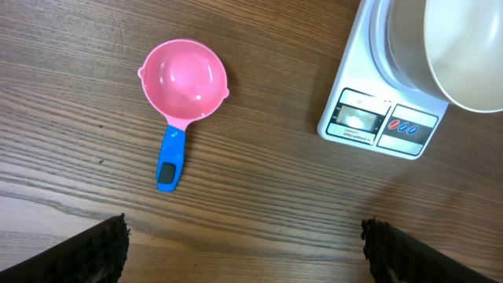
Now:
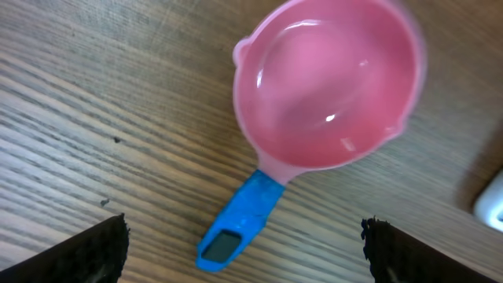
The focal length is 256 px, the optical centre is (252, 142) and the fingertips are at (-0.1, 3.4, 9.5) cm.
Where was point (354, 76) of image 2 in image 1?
[204, 75]
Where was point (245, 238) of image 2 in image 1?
[177, 166]
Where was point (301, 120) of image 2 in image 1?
[187, 99]
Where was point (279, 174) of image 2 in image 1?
[179, 125]
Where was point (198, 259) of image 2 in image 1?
[157, 185]
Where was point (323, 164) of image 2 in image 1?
[198, 117]
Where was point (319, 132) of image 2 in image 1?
[194, 103]
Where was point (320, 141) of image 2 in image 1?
[195, 107]
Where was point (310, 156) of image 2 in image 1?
[192, 114]
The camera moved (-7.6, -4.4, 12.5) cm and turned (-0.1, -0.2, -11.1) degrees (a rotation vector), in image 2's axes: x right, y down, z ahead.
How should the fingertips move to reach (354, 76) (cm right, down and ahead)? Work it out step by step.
Same point in image 1: (204, 75)
Lens distortion: small
With the camera's turn undone = (204, 75) rotated by (0.1, 0.2, 11.1) degrees = (219, 67)
Parallax in x = 219 - 354 = -135 px
Pixels from centre = 219 - 252 = -33 px
Depth = (focal length * move right - pixels from centre * move ahead) / parallax = (256 * (-7.6) - (-33) * 12.5) / (-135) = (-1945.6 - (-412.5)) / (-135) = -1533.1 / (-135) = 11.4 cm
Right of the camera = (x - centre x) * depth / focal length = (354 - 252) * 11.4 / 256 = 4.5 cm
Down from the camera = (y - centre y) * depth / focal length = (76 - 142) * 11.4 / 256 = -2.9 cm
Offset = (right, down, depth) - fingertips = (4.5, -2.9, 11.4) - (-0.1, 3.4, 9.5) = (4.6, -6.3, 1.9) cm
Between the fingers? no
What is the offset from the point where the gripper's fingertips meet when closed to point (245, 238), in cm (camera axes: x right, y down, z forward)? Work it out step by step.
Same point in image 1: (177, 166)
Lens distortion: small
With the camera's turn undone = (177, 166) rotated by (0.1, 0.2, 11.1) degrees = (175, 151)
Parallax in y = 151 - 238 = -87 px
Pixels from centre = 151 - 142 = 9 px
Depth = (focal length * move down - pixels from centre * move ahead) / parallax = (256 * (-4.4) - 9 * 12.5) / (-87) = (-1126.4 - 112.5) / (-87) = -1238.9 / (-87) = 14.2 cm
Right of the camera = (x - centre x) * depth / focal length = (245 - 252) * 14.2 / 256 = -0.4 cm
Down from the camera = (y - centre y) * depth / focal length = (238 - 142) * 14.2 / 256 = 5.3 cm
Offset = (right, down, depth) - fingertips = (-0.4, 5.3, 14.2) - (-0.1, 3.4, 9.5) = (-0.3, 1.9, 4.7) cm
Between the fingers? no
